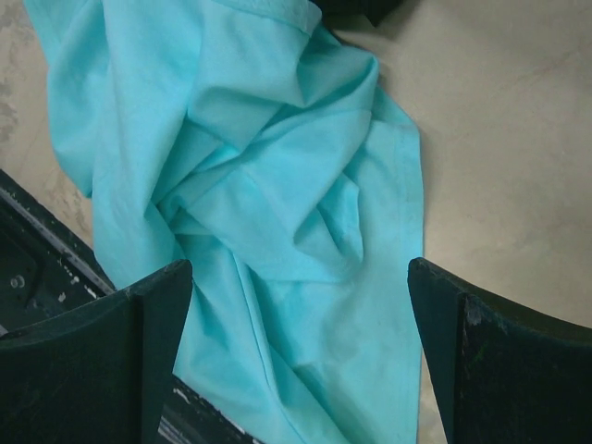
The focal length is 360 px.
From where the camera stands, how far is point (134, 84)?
212 millimetres

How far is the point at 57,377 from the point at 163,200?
0.192 m

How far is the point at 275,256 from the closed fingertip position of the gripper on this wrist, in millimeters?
107

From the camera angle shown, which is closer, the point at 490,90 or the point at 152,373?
the point at 152,373

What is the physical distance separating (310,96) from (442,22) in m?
0.094

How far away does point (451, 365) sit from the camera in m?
0.107

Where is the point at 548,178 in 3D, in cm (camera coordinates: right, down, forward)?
(14.3, -2.8, 20.7)

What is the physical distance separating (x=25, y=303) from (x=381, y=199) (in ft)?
1.300

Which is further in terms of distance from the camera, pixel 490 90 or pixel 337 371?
pixel 337 371

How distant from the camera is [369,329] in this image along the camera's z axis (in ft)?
0.852

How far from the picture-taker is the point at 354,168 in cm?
22.2

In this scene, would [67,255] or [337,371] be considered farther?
[67,255]

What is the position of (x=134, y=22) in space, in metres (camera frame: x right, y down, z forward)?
(-0.099, -0.120, 0.211)

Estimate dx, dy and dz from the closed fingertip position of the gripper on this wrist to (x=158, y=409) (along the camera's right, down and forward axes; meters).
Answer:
(-0.045, 0.043, -0.034)

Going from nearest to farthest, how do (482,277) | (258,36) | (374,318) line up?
(258,36)
(482,277)
(374,318)

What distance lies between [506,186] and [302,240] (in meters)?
0.127

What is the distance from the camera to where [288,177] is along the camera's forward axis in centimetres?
22.7

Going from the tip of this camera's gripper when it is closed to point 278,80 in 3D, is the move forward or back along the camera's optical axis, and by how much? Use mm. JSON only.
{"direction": "forward", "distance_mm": 30}

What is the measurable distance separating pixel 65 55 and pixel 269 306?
245 mm

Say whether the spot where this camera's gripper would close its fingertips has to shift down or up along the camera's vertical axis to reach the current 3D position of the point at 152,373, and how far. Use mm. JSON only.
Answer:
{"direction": "down", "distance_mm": 29}

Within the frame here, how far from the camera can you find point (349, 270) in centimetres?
24.0

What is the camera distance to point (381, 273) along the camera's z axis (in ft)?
0.810

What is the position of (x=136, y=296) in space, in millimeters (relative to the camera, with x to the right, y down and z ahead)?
(-47, 20, 102)

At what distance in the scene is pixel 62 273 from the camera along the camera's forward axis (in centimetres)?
36.5

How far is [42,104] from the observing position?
0.335 m

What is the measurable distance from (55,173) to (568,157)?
415 mm

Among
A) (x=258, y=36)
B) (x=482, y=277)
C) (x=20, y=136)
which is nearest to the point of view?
(x=258, y=36)
